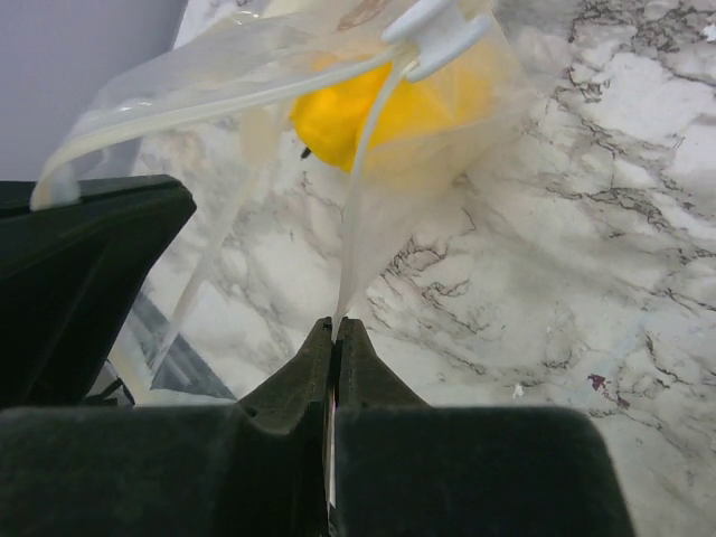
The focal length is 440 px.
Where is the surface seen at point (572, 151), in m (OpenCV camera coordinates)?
(0.127, -0.072, 0.262)

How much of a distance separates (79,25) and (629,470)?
0.62m

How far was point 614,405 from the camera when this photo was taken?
249 millimetres

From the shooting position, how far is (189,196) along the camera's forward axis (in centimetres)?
15.0

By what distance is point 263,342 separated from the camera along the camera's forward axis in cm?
40.1

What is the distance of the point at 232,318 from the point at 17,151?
31.3 cm

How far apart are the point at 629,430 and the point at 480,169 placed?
180 millimetres

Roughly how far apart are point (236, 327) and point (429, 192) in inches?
9.03

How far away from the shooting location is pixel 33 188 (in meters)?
0.11

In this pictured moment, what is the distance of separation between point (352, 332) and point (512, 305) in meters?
0.18

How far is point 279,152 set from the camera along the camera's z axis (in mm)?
392

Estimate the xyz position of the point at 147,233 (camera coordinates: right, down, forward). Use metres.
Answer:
(-0.068, -0.012, 0.138)

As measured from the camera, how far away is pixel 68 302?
0.387 ft

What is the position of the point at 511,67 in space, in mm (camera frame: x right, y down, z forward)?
(97, -132, 281)

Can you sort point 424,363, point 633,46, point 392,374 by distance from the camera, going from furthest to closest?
point 424,363 > point 633,46 > point 392,374

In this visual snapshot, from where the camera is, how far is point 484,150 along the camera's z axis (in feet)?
0.96

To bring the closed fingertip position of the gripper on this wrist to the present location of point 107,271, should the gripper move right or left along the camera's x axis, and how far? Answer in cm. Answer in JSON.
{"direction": "left", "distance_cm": 7.0}

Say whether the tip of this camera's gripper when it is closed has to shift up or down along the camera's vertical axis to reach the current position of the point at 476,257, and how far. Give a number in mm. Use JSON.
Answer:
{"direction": "up", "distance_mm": 29}

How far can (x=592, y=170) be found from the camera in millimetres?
256

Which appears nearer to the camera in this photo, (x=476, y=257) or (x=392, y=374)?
(x=392, y=374)

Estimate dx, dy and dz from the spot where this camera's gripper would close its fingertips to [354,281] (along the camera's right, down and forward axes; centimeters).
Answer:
(0.0, -1.2, 19.5)

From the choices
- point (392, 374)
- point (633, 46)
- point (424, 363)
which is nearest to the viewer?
point (392, 374)

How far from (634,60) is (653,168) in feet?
0.21

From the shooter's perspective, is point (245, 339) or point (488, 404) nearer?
point (488, 404)

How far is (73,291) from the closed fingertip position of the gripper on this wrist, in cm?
8.0

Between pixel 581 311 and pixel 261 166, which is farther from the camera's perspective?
pixel 261 166

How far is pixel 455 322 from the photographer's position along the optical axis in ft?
0.99
